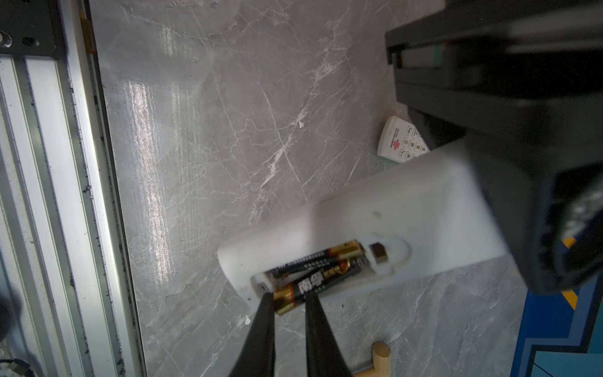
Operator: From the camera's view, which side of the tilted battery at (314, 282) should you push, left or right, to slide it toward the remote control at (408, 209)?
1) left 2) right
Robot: 1
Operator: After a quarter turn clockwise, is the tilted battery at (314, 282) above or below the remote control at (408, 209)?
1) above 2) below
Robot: 1
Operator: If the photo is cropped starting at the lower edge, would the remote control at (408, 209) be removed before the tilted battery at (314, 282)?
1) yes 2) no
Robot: 2
